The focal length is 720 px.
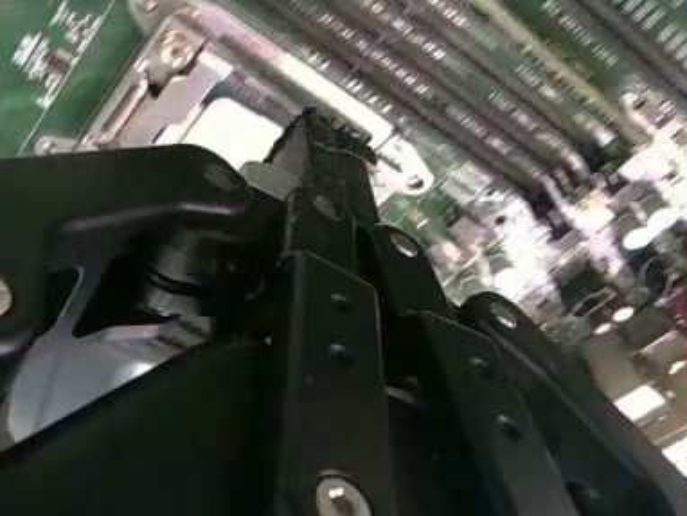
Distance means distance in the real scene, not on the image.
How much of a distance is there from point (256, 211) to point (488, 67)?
4.06 inches

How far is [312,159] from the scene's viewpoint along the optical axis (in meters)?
0.14

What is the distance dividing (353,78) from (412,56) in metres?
0.02

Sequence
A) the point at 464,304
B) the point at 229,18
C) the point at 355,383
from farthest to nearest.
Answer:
the point at 229,18, the point at 464,304, the point at 355,383

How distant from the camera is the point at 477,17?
0.602 ft

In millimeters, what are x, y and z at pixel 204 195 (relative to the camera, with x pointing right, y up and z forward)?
(-20, 9, 103)

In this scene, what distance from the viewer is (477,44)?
188 mm

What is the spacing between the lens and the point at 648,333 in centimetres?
25.1

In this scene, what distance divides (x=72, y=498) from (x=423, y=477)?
39 mm

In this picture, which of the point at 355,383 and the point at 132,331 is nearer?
the point at 355,383

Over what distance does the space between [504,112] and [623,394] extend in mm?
106

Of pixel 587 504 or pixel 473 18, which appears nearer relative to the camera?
pixel 587 504

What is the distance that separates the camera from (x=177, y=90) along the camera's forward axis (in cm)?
18.4

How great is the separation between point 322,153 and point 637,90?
0.350ft

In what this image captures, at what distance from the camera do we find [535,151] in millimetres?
211

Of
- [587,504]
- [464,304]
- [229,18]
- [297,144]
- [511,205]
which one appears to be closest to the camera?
[587,504]

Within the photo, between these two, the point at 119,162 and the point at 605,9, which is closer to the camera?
the point at 119,162

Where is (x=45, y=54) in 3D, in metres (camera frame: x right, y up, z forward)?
(-0.080, 0.055, 0.182)

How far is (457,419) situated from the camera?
0.09 metres

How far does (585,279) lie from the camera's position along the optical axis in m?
0.25

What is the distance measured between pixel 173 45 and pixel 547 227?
0.12 meters

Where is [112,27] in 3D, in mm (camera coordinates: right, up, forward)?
(-61, 61, 179)

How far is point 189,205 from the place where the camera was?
0.327 ft
